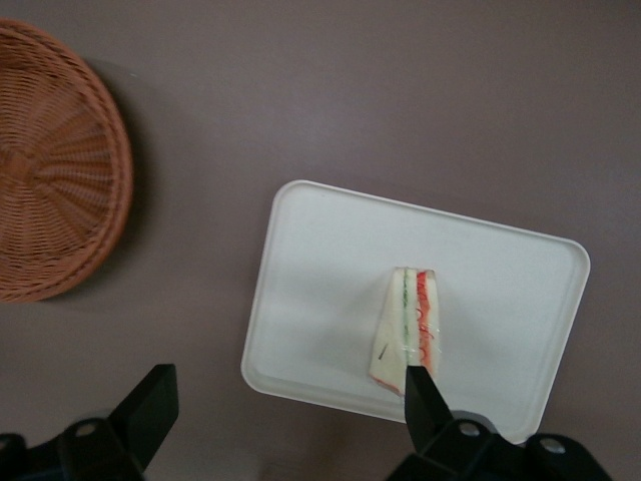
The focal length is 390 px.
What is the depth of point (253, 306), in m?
0.472
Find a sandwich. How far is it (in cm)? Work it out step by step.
Position in the image: (410, 327)
Edges: (398, 395), (417, 268)
Apparent size = sqrt((417 - 398)**2 + (395 - 268)**2) = 128 px
Actual size ~ 15.2 cm
Distance = focal length * actual size / apparent size = 390 * 15.2 / 128 = 46.3 cm
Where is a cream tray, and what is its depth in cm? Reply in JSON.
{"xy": [321, 282], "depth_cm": 46.6}
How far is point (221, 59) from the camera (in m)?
0.436
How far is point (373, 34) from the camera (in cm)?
42.9
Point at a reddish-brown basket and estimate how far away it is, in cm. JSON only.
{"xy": [49, 170], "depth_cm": 44.0}
